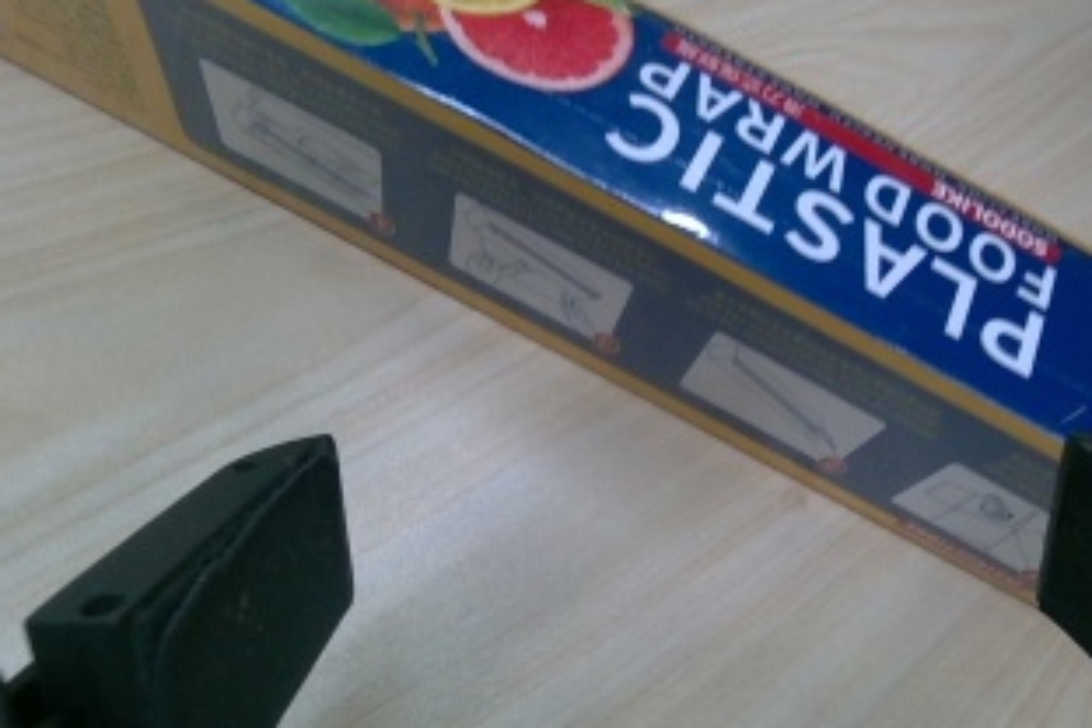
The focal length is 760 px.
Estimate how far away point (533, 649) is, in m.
0.141
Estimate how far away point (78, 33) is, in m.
0.146
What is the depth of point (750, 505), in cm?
16.7
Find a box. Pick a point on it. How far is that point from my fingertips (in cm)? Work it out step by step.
Where the fingertips would meet: at (684, 467), depth ≈ 11.4 cm
Box: at (530, 141), depth ≈ 12.4 cm
Forward = object depth - fingertip depth = 12.4 - 11.4 = 1.0 cm
Right of the fingertips ≈ -2.4 cm
Down from the fingertips ≈ -5.2 cm
Total distance = √(forward² + right² + down²) = √(1.0² + (-2.4)² + (-5.2)²) = 5.8 cm
